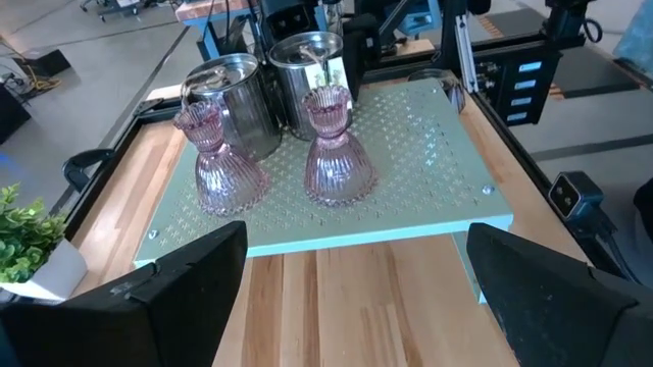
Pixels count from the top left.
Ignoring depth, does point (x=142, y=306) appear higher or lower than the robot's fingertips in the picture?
Point (x=142, y=306) is lower in the picture.

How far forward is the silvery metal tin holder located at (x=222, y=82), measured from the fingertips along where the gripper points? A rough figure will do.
Moving straight along its axis, the tool tip reaches the level of the silvery metal tin holder located at (x=222, y=82) after 23cm.

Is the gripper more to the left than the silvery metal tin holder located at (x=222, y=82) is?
no

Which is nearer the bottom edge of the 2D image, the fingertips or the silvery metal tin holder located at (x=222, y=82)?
The fingertips are nearer the bottom of the 2D image than the silvery metal tin holder located at (x=222, y=82).

